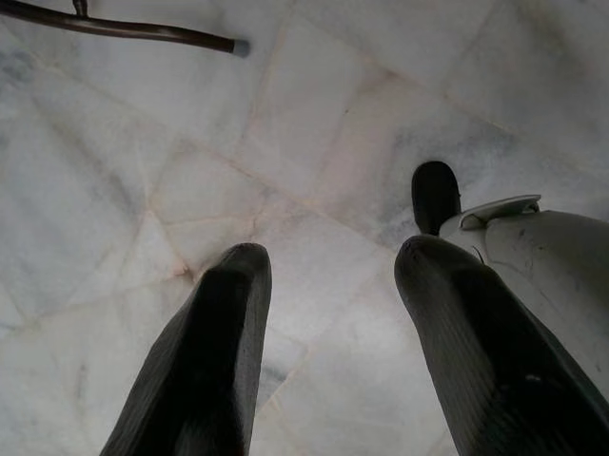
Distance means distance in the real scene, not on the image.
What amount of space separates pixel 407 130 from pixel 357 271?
0.251 meters

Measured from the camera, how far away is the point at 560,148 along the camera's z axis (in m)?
0.597

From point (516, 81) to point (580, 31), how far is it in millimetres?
111

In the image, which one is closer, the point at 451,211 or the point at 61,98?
the point at 451,211

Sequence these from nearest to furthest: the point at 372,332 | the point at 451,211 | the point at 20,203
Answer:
1. the point at 451,211
2. the point at 372,332
3. the point at 20,203

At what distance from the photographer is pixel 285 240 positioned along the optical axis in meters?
0.681

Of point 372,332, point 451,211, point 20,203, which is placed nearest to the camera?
point 451,211

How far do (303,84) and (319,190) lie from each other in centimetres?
18.0

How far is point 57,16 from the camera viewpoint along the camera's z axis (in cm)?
52.9

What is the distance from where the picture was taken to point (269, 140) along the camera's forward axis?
2.171 feet

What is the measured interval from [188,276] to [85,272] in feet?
0.746

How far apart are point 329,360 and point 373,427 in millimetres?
153

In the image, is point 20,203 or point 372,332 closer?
point 372,332

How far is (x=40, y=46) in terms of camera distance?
0.723 meters

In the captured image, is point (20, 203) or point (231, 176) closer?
point (231, 176)

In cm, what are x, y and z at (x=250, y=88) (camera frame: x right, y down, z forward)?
(-9.6, -23.5, 65.7)

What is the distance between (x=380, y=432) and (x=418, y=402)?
0.313 feet

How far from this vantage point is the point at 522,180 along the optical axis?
0.611 m

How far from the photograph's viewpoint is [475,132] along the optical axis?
2.007 ft

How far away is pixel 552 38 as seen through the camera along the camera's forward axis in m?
0.581

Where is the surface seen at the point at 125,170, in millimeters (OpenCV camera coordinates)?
(-340, -104, 716)

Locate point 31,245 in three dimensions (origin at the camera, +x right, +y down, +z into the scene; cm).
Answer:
(-56.6, 4.1, 78.4)

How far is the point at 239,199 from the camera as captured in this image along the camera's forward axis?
0.685 meters
